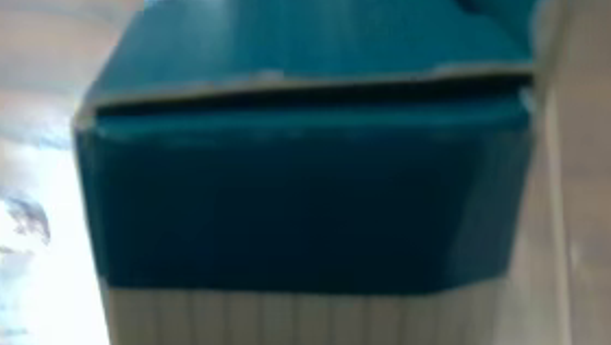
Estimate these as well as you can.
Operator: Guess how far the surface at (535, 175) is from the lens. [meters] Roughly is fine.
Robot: 0.17m
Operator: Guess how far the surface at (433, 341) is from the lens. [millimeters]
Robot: 52mm
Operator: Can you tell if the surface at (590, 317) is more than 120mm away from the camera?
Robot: yes
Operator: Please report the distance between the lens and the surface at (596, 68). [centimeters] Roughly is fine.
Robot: 16cm
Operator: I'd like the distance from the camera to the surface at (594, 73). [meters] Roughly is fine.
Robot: 0.16m
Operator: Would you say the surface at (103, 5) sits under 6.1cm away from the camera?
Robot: no
